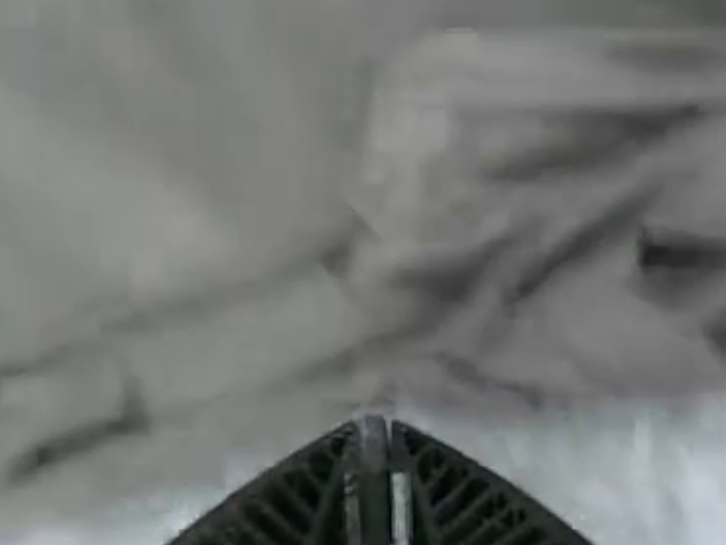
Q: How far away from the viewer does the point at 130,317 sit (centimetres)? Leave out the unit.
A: 18.8
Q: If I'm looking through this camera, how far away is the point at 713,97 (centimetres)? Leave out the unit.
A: 20.2
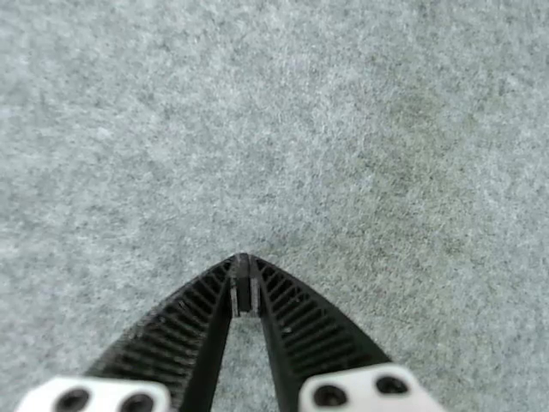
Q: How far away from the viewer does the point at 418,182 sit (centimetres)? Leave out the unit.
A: 15.0
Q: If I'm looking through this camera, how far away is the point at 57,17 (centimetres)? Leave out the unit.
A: 13.2
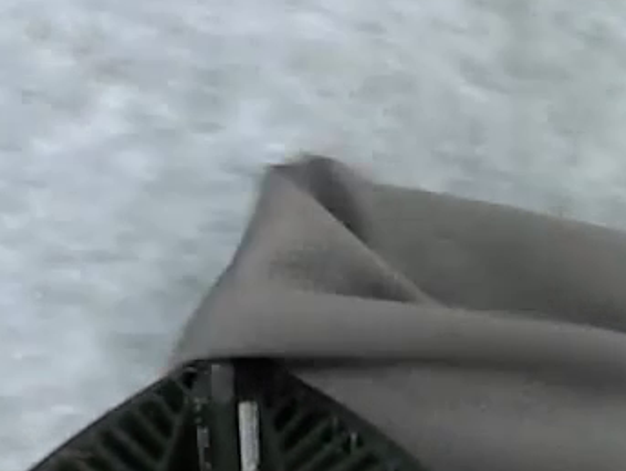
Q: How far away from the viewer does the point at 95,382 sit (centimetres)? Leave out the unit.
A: 13.3
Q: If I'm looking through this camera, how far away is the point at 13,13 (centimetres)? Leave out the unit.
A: 13.2
